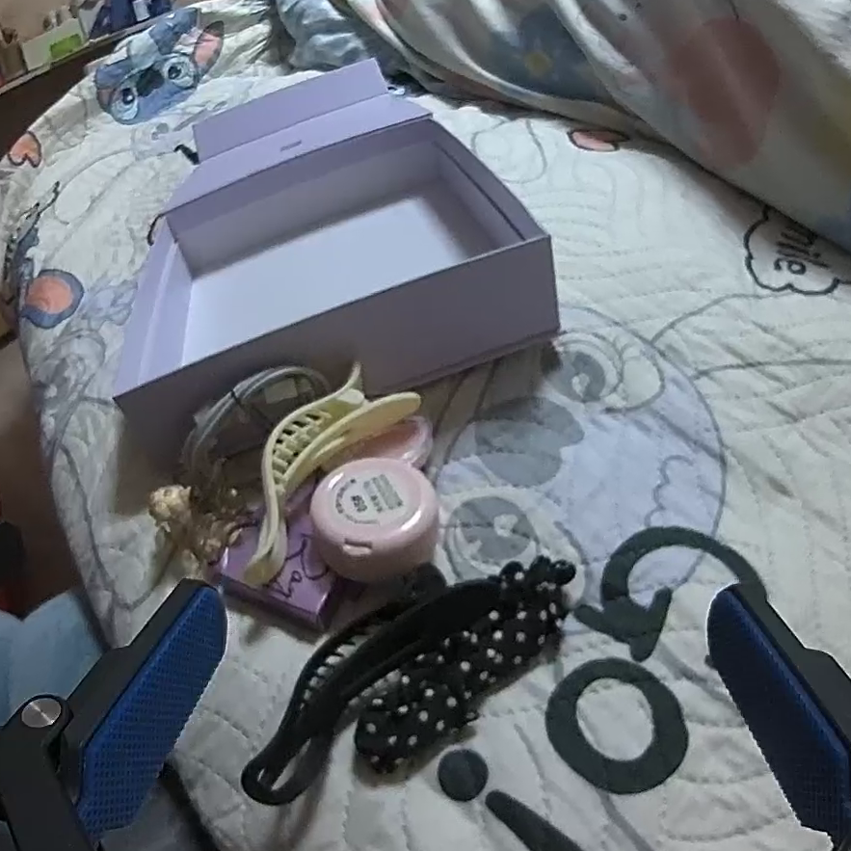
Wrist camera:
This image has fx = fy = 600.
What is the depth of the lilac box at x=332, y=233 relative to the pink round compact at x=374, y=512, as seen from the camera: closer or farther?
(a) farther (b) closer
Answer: (a)
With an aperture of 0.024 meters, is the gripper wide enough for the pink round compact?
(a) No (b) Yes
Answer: (a)
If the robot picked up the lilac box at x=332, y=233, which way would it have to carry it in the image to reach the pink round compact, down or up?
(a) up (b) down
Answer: (b)
